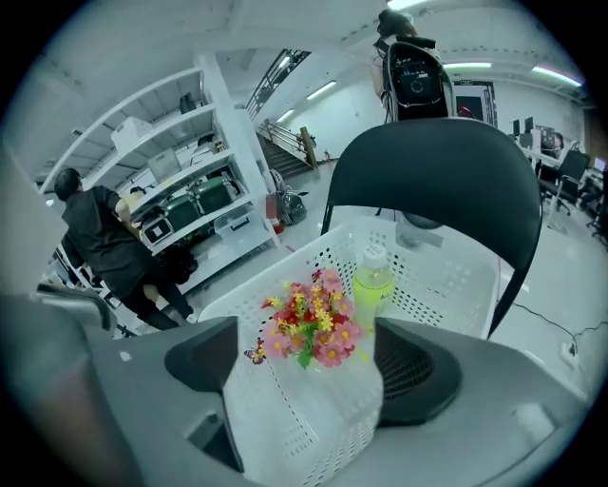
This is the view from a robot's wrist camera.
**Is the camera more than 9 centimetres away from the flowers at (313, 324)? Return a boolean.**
true

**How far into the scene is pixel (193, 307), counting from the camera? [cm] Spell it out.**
one hundred thirteen centimetres

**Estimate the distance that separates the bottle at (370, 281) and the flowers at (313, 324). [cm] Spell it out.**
ten centimetres

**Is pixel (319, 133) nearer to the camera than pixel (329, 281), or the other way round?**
pixel (329, 281)

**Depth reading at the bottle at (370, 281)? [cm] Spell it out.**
nineteen centimetres

